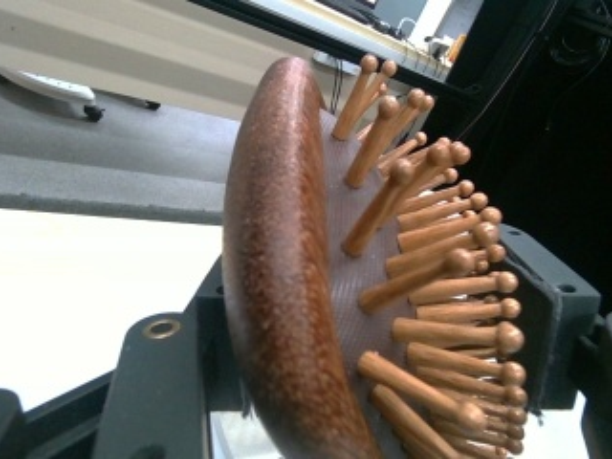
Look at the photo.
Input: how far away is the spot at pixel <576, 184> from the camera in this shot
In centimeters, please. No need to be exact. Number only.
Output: 120
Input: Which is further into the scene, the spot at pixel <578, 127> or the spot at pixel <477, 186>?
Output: spot at pixel <477, 186>
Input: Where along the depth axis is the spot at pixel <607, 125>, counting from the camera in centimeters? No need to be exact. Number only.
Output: 112
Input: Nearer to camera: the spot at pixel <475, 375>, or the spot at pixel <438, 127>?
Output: spot at pixel <475, 375>
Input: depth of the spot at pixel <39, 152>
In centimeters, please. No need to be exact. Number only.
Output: 135
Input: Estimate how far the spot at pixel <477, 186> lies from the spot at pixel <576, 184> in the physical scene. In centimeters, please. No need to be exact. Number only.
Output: 30
